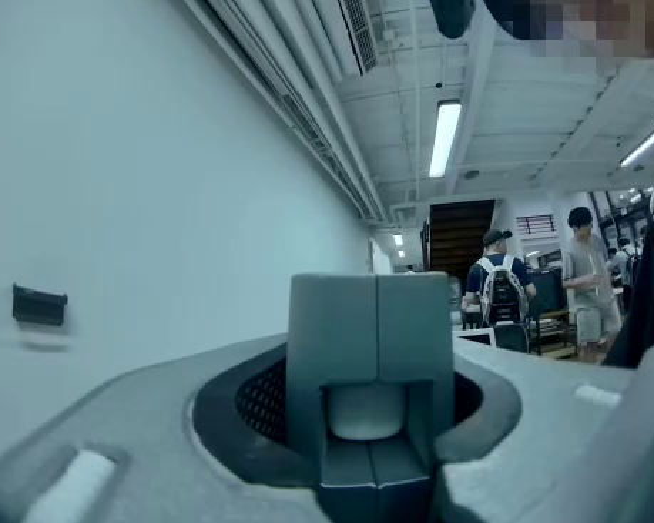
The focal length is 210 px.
Seen from the camera, the spot at (242, 335) lies at a depth of 1.27 metres.
Relative to the camera, the spot at (388, 231) is deeper than the spot at (322, 109) by 2.57 metres.
The range from the camera to the spot at (433, 34) is 0.90 metres.
Of the spot at (322, 210) and the spot at (395, 110), the one sitting further away is the spot at (322, 210).
From where the picture was taken, the spot at (324, 77) is about 1.13 metres away.
